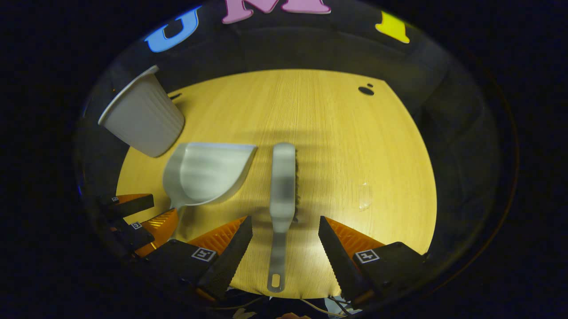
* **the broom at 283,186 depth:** 19.1 cm.
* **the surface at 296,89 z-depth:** 33.3 cm.
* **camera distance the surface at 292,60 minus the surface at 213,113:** 5.5 cm.
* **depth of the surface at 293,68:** 40.2 cm.
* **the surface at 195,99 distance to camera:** 36.4 cm.
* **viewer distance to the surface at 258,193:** 22.2 cm.
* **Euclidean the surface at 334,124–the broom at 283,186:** 18.4 cm.
